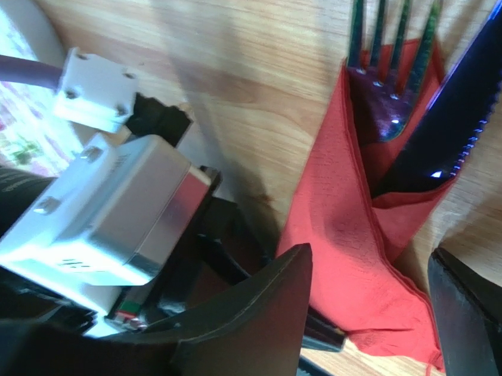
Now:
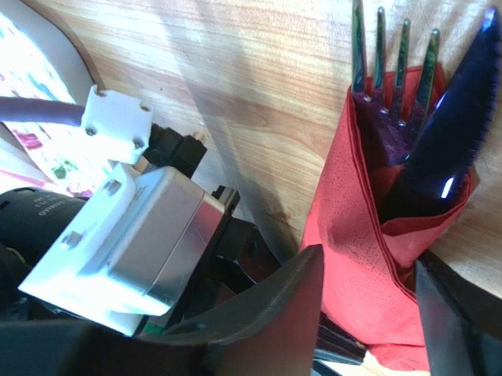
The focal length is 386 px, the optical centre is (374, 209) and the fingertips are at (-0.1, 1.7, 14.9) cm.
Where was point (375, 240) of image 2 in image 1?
[365, 215]
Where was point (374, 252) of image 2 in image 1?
[362, 229]
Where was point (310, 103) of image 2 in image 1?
[300, 77]
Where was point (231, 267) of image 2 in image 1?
[213, 246]
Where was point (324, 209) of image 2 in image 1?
[311, 186]
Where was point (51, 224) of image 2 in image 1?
[17, 201]
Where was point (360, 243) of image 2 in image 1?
[348, 220]
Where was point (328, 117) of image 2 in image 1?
[319, 91]
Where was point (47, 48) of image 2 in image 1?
[18, 17]
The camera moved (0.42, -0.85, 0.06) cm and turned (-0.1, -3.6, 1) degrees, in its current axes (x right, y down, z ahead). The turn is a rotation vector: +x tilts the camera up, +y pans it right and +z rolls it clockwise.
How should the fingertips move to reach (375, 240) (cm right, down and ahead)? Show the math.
In image 1: (365, 215)
Lens distortion: small
With the camera's turn undone = (365, 215) rotated by (0.1, 3.6, -1) degrees = (389, 214)
Disparity in y = 214 - 240 = -26 px
Pixels from centre = 214 - 209 = 5 px
Depth = (focal length * move down - pixels from centre * move ahead) / disparity = (386 * (-0.85) - 5 * 0.06) / (-26) = (-328.1 - 0.3) / (-26) = -328.4 / (-26) = 12.6 cm
Right of the camera = (x - centre x) * depth / focal length = (375 - 374) * 12.6 / 386 = 0.0 cm
Down from the camera = (y - centre y) * depth / focal length = (240 - 209) * 12.6 / 386 = 1.0 cm
From the fingertips = (right, down, depth) - fingertips = (0.0, 1.0, 12.6) - (-0.1, 1.7, 14.9) = (0.1, -0.7, -2.3) cm
Would closing now pinch that exact spot? no
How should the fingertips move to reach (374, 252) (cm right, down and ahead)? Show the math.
In image 1: (362, 229)
Lens distortion: small
With the camera's turn undone = (362, 229) rotated by (0.1, 3.6, -1) degrees = (387, 228)
Disparity in y = 228 - 252 = -24 px
Pixels from centre = 228 - 209 = 19 px
Depth = (focal length * move down - pixels from centre * move ahead) / disparity = (386 * (-0.85) - 19 * 0.06) / (-24) = (-328.1 - 1.14) / (-24) = -329.24 / (-24) = 13.7 cm
Right of the camera = (x - centre x) * depth / focal length = (374 - 374) * 13.7 / 386 = 0.0 cm
Down from the camera = (y - centre y) * depth / focal length = (252 - 209) * 13.7 / 386 = 1.5 cm
From the fingertips = (right, down, depth) - fingertips = (0.0, 1.5, 13.7) - (-0.1, 1.7, 14.9) = (0.1, -0.2, -1.2) cm
Would closing now pinch that exact spot? maybe
